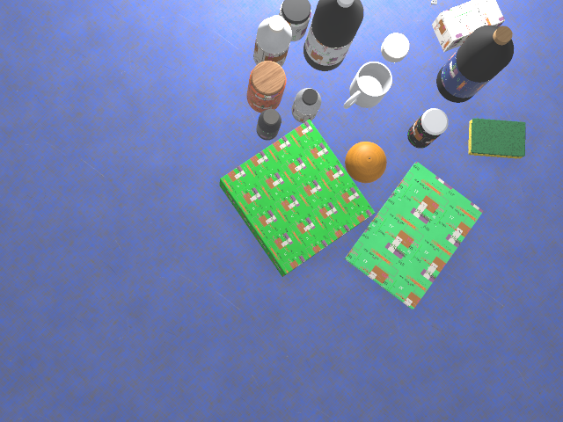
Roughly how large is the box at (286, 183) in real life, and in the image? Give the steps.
Physical size ≈ 22.3 cm
Edges: (263, 150), (328, 244)
Size in the image = √((328 - 263)² + (244 - 150)²) = 114 px
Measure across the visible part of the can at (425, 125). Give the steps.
Physical size ≈ 5.1 cm
Edges: (418, 118), (437, 137)
Size in the image = √((437 - 418)² + (137 - 118)²) = 27 px
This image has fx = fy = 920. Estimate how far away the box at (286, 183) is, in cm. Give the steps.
Distance from the camera = focal length × physical size / size in the image = 920 × 22.3 / 114 = 180.0 cm
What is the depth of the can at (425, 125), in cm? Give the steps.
Distance from the camera = focal length × physical size / size in the image = 920 × 5.1 / 27 = 173.8 cm
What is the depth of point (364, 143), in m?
1.835
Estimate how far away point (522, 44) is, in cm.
195.7
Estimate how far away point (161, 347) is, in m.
1.812
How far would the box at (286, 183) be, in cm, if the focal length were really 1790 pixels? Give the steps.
Distance from the camera = focal length × physical size / size in the image = 1790 × 22.3 / 114 = 350.1 cm
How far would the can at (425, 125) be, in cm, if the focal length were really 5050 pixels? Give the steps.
Distance from the camera = focal length × physical size / size in the image = 5050 × 5.1 / 27 = 953.9 cm
